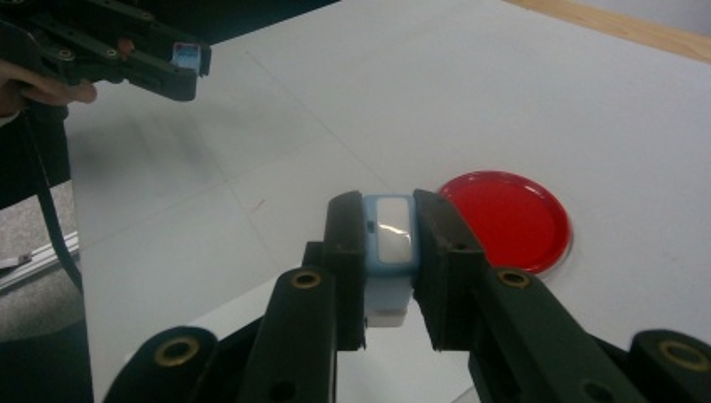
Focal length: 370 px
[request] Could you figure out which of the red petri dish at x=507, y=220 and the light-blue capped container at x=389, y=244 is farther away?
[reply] The red petri dish is the farther one.
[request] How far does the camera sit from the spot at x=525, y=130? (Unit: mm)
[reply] Somewhere near 276 millimeters.
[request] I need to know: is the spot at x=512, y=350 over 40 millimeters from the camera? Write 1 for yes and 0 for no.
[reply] 1
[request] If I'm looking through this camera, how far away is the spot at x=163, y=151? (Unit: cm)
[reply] Close to 30.8 centimeters.
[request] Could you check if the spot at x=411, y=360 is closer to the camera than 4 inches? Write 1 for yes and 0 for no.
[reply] 0
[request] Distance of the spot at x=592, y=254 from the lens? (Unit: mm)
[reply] 200 millimeters.
